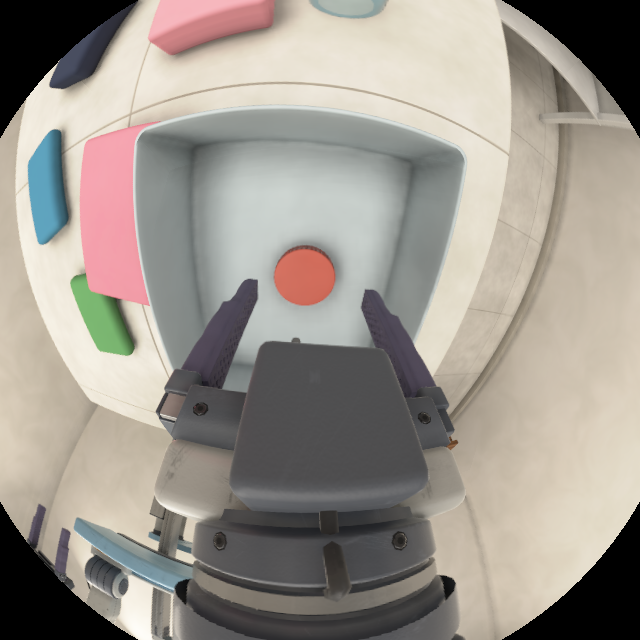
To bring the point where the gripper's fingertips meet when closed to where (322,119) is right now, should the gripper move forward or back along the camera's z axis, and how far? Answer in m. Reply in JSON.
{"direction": "back", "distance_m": 0.064}

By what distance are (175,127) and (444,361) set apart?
5.760 ft

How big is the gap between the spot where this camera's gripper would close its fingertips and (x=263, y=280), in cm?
10.5

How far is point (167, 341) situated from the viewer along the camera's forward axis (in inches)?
7.25

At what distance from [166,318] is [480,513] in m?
2.500

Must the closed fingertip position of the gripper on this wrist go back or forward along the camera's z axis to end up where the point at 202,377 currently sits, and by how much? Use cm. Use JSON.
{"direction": "back", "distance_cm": 9.1}

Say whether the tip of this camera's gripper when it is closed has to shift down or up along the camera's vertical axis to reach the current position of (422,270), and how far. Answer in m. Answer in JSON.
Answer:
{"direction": "up", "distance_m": 0.022}

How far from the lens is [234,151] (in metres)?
0.169

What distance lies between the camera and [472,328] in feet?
4.239

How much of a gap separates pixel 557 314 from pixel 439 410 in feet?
5.697

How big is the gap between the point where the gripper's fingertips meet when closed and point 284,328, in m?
0.130

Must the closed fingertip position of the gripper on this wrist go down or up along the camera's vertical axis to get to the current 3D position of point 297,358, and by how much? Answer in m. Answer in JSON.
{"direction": "down", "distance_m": 0.028}

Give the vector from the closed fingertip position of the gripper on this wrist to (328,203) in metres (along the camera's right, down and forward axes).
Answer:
(0.016, -0.099, 0.039)

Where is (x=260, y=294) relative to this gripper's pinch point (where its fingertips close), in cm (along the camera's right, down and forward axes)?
(-6.5, -1.1, 9.3)

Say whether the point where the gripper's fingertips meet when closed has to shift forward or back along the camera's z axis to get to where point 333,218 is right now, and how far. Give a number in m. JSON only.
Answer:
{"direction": "forward", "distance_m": 0.048}

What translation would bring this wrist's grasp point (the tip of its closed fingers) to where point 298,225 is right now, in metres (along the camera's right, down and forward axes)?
(-0.016, -0.079, 0.051)

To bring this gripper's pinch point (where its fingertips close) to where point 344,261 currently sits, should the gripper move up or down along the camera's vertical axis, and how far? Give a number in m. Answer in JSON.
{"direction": "up", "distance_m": 0.045}

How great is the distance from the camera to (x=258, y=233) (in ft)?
0.722

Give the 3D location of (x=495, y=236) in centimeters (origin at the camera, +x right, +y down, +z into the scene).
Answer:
(102.2, -48.6, 94.2)

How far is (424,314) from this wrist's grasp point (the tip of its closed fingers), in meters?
0.094
